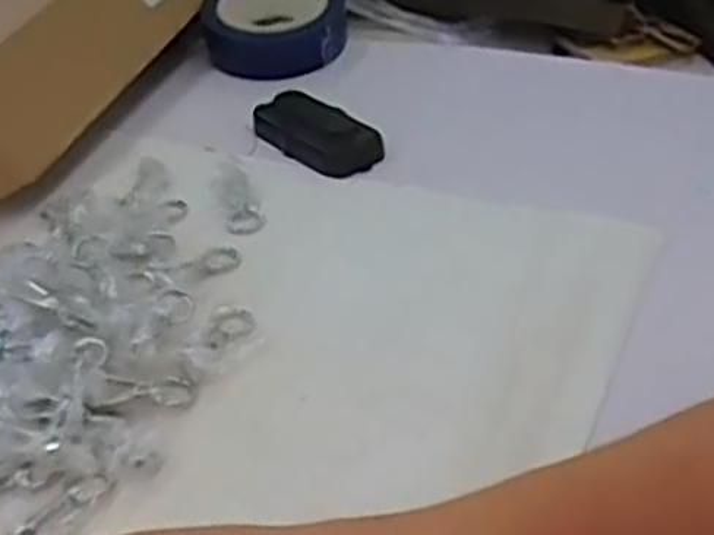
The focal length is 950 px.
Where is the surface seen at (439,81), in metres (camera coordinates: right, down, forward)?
(0.070, -0.158, 0.806)

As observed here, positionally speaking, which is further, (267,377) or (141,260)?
(141,260)

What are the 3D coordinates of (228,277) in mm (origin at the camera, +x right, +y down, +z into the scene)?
(-76, 6, 557)

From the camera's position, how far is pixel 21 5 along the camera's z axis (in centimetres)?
83.9

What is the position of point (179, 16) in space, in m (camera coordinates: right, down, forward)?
(-0.149, -0.210, 0.786)

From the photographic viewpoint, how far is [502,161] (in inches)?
33.18

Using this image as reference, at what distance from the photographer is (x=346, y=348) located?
513 millimetres

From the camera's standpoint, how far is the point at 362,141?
0.654 m

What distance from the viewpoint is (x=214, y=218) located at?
0.598m

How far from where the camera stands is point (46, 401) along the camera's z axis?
1.508 feet

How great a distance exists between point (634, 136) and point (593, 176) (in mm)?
56

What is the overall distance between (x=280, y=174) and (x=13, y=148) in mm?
175

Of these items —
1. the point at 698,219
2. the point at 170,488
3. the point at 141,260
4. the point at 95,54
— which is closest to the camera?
the point at 170,488

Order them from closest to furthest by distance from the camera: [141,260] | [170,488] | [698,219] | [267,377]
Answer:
1. [170,488]
2. [267,377]
3. [141,260]
4. [698,219]

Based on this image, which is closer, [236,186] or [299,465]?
[299,465]

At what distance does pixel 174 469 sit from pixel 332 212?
0.735 ft

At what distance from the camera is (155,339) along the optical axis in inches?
19.12

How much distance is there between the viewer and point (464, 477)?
43.1cm

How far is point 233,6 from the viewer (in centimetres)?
78.3

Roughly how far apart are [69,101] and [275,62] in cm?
16.5

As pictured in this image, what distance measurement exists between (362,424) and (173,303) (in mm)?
125

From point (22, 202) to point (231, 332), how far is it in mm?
204
